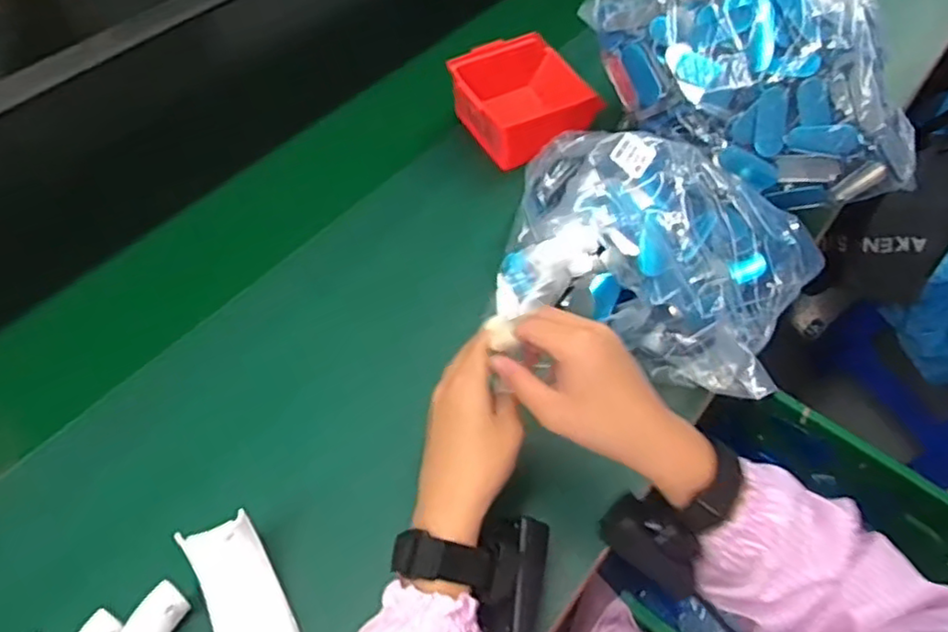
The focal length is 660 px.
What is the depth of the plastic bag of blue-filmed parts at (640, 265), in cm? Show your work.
Edges: (526, 166), (814, 278)
True size ≈ 26.4 cm
Size in pixels = sqrt((814 - 526)^2 + (278 - 166)^2) = 309 px
Distance from the camera = focal length * true size / size in pixels = 660 * 26.4 / 309 = 56.4 cm
